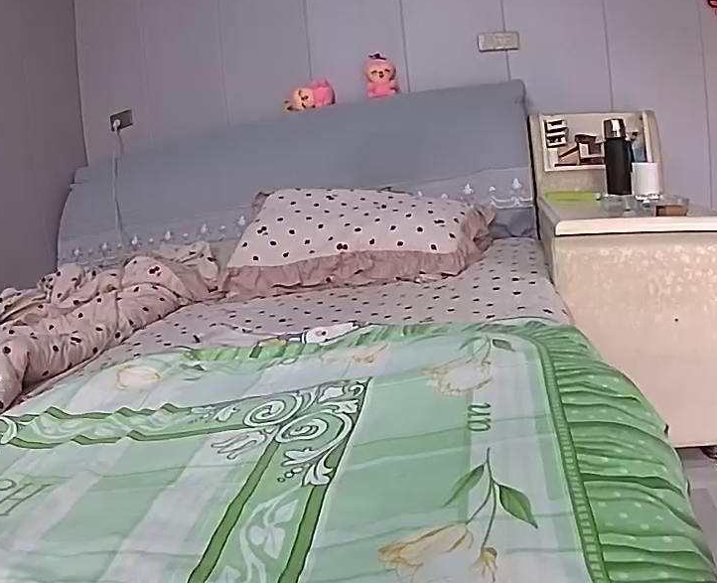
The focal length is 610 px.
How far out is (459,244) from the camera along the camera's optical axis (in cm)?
169.1

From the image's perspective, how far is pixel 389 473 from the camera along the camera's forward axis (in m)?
0.531

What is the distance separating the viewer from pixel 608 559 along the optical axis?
1.136 ft

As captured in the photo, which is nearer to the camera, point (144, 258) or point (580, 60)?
point (144, 258)

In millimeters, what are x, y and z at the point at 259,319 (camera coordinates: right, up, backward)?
(-252, -65, -1547)

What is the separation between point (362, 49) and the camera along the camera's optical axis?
240.3cm

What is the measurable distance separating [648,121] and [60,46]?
8.588 feet

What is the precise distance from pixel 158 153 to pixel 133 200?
23.8cm

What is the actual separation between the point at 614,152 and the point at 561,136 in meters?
0.270

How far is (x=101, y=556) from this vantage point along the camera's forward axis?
1.603ft

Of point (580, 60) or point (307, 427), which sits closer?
point (307, 427)

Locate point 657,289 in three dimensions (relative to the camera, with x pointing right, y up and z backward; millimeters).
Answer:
(651, 23, -1234)

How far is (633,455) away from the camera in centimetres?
47.2

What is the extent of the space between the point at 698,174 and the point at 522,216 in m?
0.855

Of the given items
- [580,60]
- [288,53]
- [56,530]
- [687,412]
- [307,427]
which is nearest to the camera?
[56,530]

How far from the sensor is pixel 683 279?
121.6cm

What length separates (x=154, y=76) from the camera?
2.632 m

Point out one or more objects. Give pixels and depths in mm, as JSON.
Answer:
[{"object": "bedside cabinet", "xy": [645, 326], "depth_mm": 1250}]
